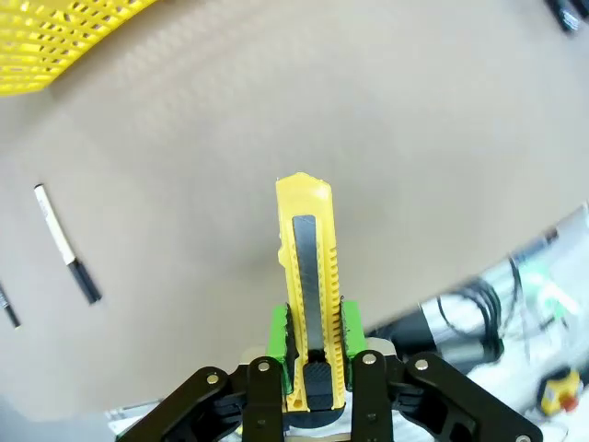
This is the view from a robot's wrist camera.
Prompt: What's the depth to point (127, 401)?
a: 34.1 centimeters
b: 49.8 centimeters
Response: a

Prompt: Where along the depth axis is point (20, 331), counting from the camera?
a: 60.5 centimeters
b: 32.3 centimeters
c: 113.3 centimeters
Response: b

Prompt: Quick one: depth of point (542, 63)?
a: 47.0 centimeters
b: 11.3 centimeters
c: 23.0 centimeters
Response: c

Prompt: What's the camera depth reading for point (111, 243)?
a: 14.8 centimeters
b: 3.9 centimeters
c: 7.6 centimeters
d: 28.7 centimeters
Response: d

